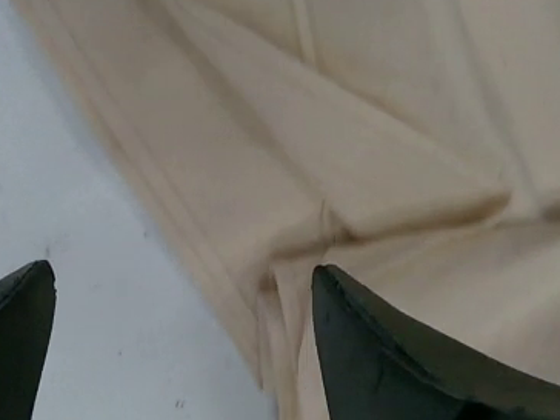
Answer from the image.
Q1. Tell me the sideways offset of the cloth at column 353, row 48 relative to the end effector. In cm, please. No need to be exact.
A1. right by 6 cm

Q2. How far ahead of your fingertips is the cloth at column 353, row 48, counting only the way the gripper faces, in cm? No need to be exact.
A2. approximately 13 cm

